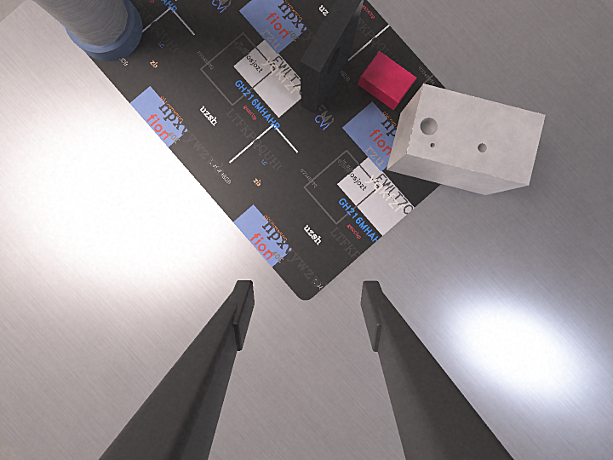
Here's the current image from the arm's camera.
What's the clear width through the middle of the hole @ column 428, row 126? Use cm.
2 cm
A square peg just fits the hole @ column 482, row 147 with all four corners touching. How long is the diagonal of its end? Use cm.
1 cm
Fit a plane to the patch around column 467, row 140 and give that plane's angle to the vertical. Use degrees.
90°
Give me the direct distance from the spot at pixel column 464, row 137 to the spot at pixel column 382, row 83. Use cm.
12 cm
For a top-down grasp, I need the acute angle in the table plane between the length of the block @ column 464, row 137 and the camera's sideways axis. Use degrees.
14°
